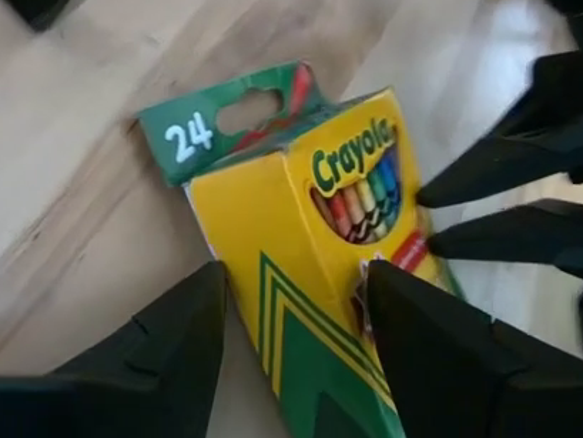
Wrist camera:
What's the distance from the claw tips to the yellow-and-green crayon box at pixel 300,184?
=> 0.029 m.
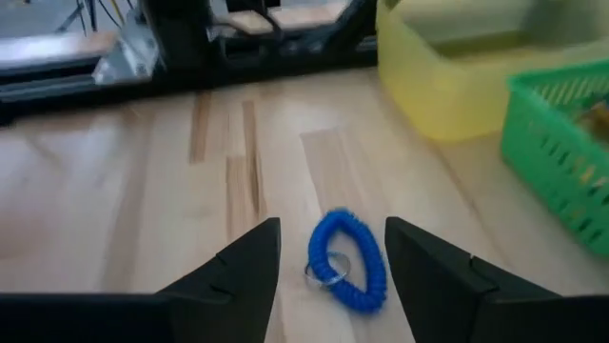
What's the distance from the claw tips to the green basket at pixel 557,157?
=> 0.141 m.
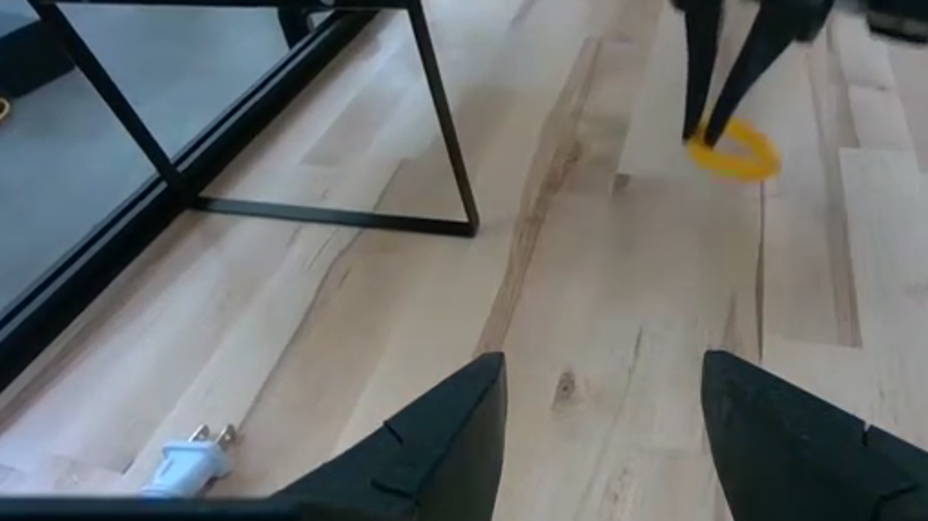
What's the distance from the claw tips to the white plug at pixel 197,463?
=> 0.207 m.
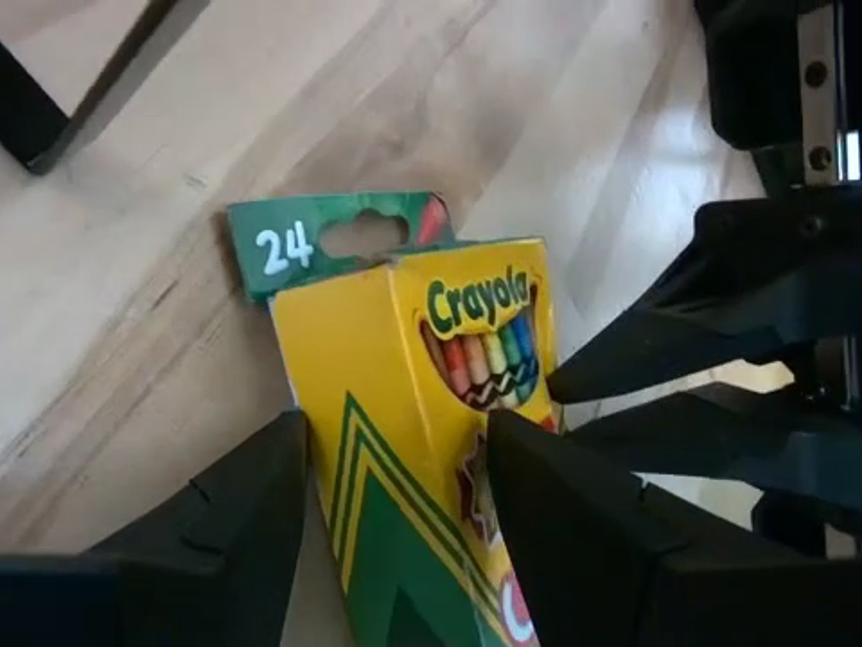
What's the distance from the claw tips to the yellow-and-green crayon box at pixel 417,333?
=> 0.025 m.
